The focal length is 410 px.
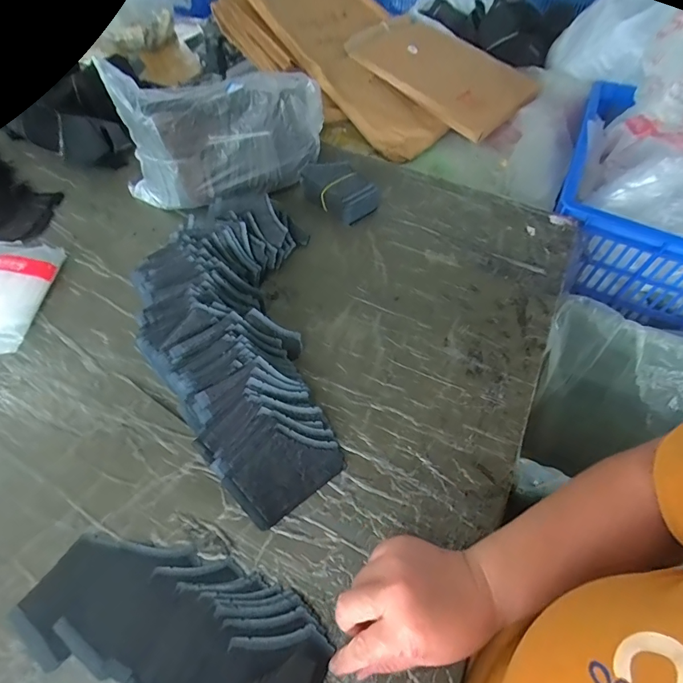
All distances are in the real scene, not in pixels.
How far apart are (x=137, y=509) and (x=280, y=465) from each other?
14.2cm

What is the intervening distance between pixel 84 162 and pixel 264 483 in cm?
61.0

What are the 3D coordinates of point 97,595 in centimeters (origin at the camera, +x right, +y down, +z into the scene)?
(-20.8, 21.6, 34.4)

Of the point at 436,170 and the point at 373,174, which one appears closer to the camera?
the point at 373,174

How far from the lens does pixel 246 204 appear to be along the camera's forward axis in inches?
22.31

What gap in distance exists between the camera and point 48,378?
1.522ft

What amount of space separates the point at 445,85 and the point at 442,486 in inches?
35.42

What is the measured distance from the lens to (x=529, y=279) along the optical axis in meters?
0.558

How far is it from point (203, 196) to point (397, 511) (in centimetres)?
50.0

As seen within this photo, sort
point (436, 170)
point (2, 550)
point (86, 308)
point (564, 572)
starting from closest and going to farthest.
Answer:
point (564, 572) < point (2, 550) < point (86, 308) < point (436, 170)

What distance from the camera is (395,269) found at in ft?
1.868

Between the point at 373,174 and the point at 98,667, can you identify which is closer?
the point at 98,667

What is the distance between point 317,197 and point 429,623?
1.823ft

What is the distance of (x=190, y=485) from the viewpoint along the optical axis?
0.403 m

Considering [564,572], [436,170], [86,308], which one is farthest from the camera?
[436,170]

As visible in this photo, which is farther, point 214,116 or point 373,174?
point 373,174

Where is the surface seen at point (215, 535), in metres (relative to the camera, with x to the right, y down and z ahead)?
(-0.117, 0.181, 0.377)

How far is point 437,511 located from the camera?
0.387 m

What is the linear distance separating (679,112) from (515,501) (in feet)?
2.227

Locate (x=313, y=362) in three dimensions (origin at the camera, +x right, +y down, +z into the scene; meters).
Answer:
(-0.034, 0.026, 0.485)

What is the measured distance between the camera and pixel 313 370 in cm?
47.9

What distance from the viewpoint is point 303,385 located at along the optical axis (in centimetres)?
44.3

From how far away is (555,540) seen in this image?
305mm
